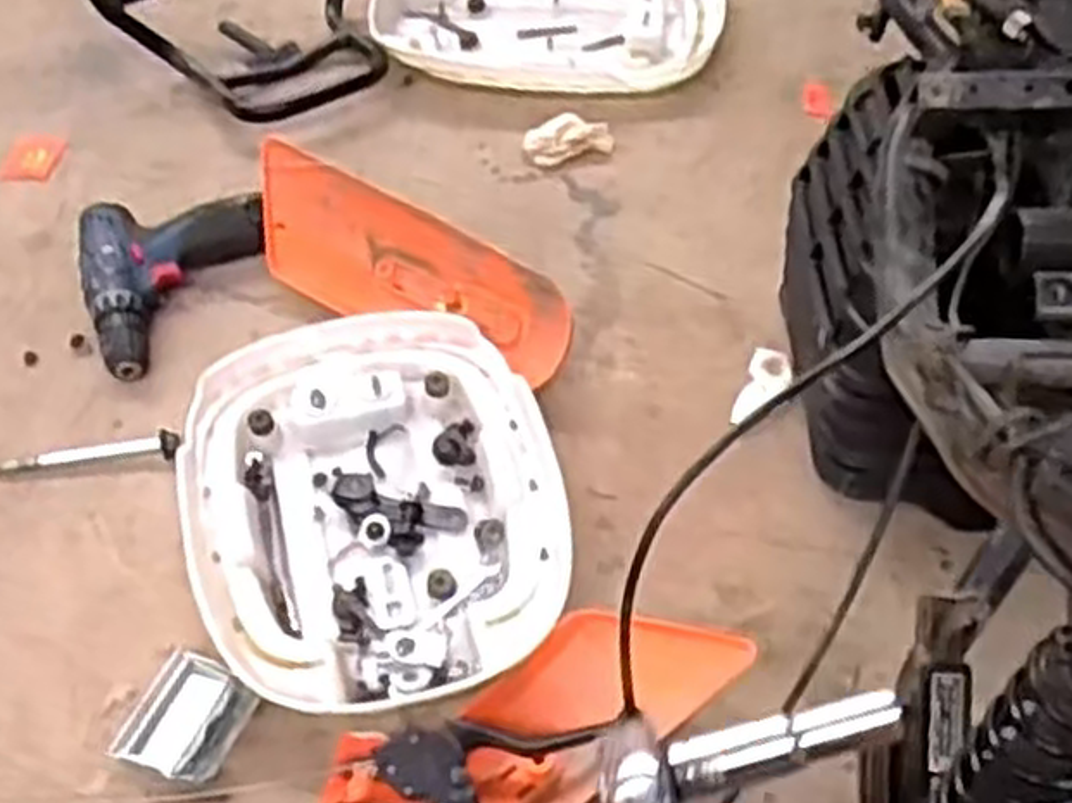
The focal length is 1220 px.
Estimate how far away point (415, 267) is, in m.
1.011
